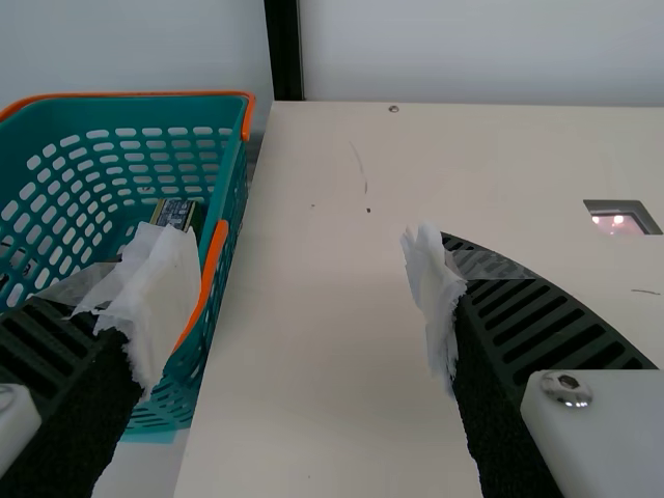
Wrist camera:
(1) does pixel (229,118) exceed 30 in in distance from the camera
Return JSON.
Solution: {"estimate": false}
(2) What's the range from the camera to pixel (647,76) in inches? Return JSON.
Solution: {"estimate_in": 22.4}
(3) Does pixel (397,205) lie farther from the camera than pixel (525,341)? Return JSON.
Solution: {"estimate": true}
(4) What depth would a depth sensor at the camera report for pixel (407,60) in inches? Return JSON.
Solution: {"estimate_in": 22.7}
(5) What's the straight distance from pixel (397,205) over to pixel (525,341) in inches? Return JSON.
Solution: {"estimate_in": 14.3}
